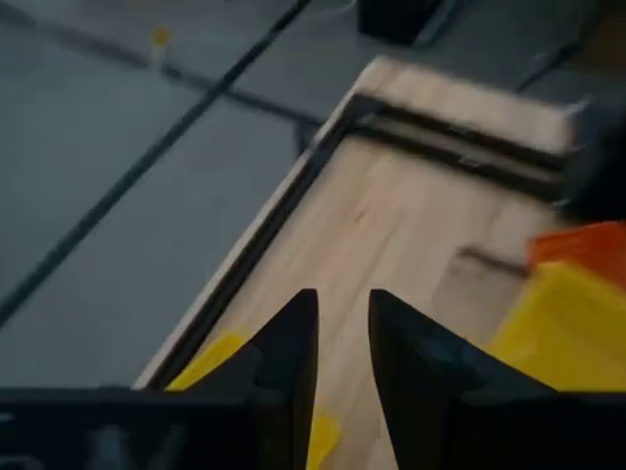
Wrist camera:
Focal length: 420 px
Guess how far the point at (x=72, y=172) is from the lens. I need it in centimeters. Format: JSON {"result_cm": 178}
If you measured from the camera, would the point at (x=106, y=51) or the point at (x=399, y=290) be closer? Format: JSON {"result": "point at (x=399, y=290)"}
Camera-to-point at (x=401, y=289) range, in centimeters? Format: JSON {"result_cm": 51}
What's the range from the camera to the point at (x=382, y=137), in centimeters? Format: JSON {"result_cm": 63}
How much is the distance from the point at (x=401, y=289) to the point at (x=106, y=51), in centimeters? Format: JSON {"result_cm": 238}
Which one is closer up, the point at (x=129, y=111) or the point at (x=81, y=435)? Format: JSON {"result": "point at (x=81, y=435)"}
